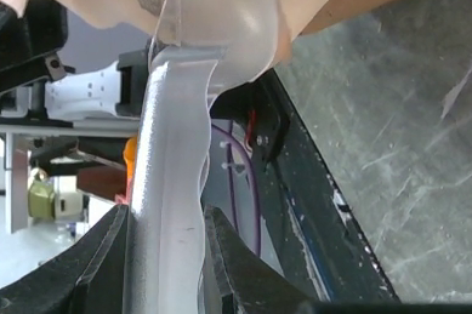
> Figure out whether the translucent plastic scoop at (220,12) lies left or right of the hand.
Right.
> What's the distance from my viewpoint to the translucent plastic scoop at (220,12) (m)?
0.17 m.
